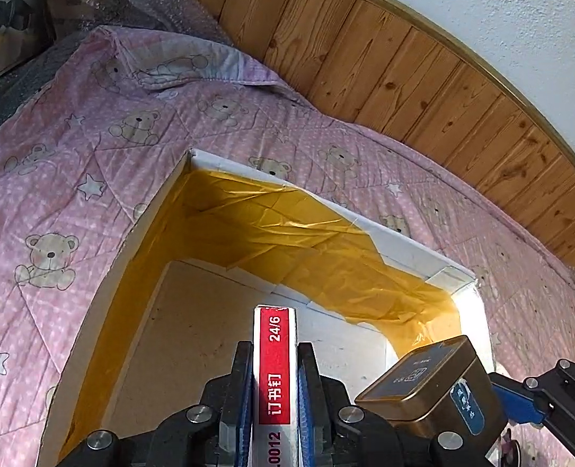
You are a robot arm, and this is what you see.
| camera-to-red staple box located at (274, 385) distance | 9.6 cm |
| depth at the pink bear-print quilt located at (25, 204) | 22.5 cm |
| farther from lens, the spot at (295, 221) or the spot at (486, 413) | The spot at (295, 221) |
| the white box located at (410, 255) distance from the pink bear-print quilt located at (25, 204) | 32.6 cm |
